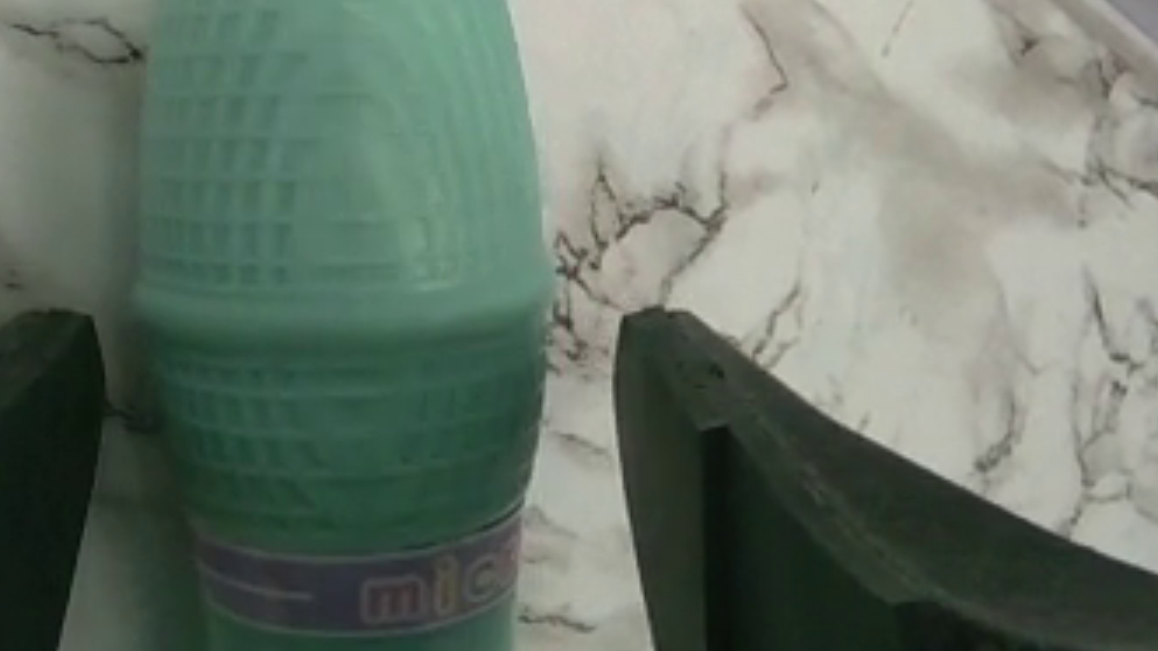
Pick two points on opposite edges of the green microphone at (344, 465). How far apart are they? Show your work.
True span ≈ 3.5 cm
Edge pixels: (176, 465), (530, 465)
Apparent span = 530 − 176 = 354 px
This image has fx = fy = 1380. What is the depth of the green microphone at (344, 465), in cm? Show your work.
Distance = focal length × true span / apparent span = 1380 × 3.5 / 354 = 13.6 cm
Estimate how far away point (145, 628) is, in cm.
16.1
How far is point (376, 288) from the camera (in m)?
0.127
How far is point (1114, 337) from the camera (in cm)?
31.0
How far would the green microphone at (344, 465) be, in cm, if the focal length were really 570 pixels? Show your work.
Distance = focal length × true span / apparent span = 570 × 3.5 / 354 = 5.6 cm
